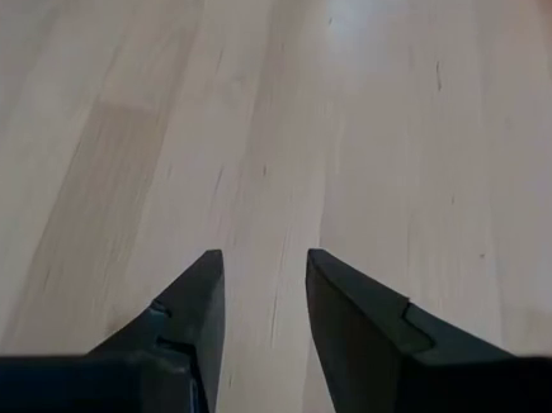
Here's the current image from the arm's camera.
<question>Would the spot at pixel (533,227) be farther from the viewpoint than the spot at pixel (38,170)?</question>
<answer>yes</answer>
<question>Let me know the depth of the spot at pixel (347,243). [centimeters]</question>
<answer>about 22.2 cm</answer>
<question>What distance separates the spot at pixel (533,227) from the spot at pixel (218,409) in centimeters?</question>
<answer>about 19.3 cm</answer>
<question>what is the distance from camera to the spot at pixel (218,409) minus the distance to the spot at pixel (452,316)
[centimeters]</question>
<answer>about -3.6 cm</answer>
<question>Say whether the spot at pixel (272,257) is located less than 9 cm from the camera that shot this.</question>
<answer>no</answer>
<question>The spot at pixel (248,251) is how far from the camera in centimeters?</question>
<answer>about 21.1 cm</answer>
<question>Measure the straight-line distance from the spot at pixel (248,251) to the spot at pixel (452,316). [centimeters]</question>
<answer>about 10.5 cm</answer>
